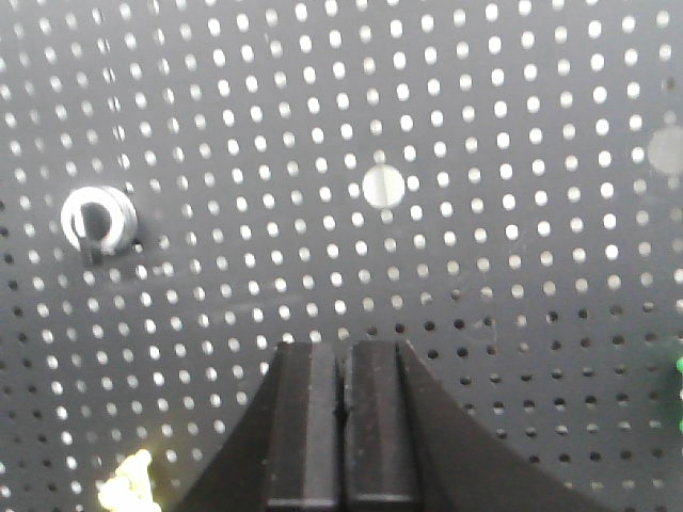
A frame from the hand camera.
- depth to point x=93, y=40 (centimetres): 29.9
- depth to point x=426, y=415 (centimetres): 8.3
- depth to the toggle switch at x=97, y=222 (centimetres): 30.5
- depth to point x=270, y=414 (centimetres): 8.8
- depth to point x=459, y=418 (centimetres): 8.3
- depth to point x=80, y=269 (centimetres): 31.4
